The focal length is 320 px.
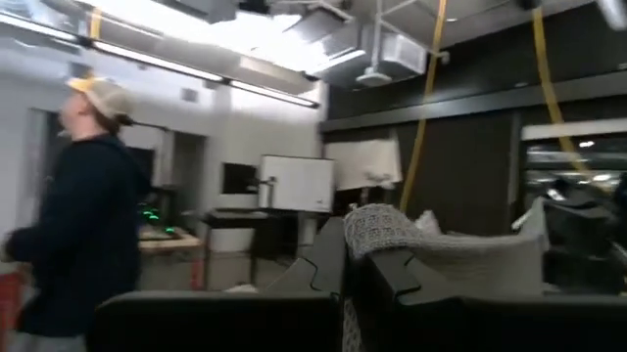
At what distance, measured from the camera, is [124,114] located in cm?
134.4

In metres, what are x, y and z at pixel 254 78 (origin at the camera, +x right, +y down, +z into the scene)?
(-0.865, -1.410, 4.421)

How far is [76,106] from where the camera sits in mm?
1286

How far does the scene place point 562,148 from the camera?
9.762 ft

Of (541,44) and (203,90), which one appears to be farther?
(203,90)

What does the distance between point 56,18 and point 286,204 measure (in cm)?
348.5

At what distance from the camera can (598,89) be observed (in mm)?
2813

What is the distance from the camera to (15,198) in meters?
3.76

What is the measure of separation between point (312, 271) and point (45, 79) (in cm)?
518.9

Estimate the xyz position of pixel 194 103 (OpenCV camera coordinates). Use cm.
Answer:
(-170.7, -107.3, 443.4)

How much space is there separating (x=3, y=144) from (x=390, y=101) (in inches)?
188.05

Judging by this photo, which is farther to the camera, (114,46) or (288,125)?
(288,125)

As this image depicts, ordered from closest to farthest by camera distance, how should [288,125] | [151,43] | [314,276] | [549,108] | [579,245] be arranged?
[314,276] → [579,245] → [549,108] → [151,43] → [288,125]

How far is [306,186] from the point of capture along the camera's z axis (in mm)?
4300

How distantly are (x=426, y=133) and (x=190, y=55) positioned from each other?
315.9 cm

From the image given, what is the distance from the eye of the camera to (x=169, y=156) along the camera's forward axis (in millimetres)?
4346

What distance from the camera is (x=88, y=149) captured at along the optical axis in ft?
3.70

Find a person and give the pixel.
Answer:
[79,225]
